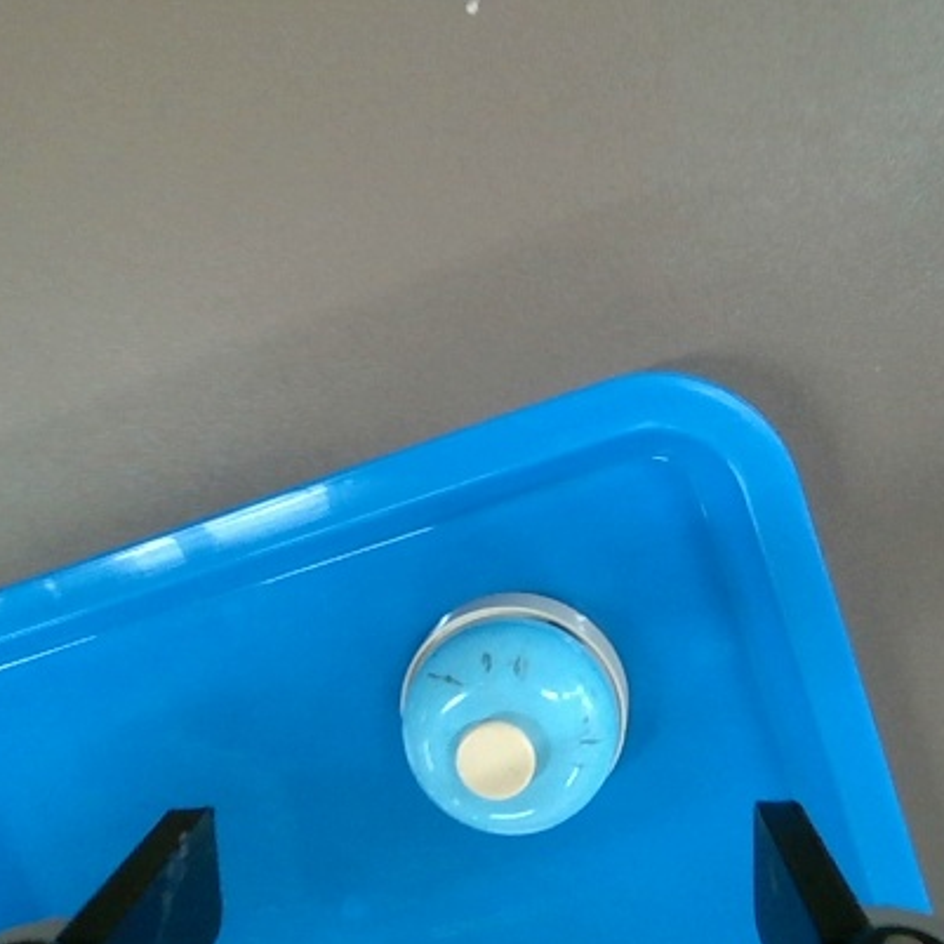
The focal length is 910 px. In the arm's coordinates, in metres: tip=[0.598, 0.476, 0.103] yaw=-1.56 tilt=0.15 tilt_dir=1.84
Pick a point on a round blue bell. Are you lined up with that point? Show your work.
Round blue bell: at (514, 716)
Going straight down, the gripper lands at: (537, 684)
Gap right in the image ≈ -0.005 m
Gap up in the image ≈ -0.007 m
Image right, in the arm's axes = (cos(yaw), sin(yaw)) = (cos(-1.56), sin(-1.56)) = (0.011, -1.000)
Image up, in the arm's axes = (-sin(yaw), cos(yaw)) = (1.000, 0.011)
Move = gap right · image right + gap up · image up = -0.005 · (0.011, -1.000) + (-0.007) · (1.000, 0.011) = (-0.007, 0.005) m
Goal = tip + move = (0.598, 0.476) + (-0.007, 0.005) = (0.591, 0.481) m
Distance to move = √((-0.007)² + 0.005²) = 0.009 m
Lined up (within 0.02 m)? 0.009 < 0.02, so yes
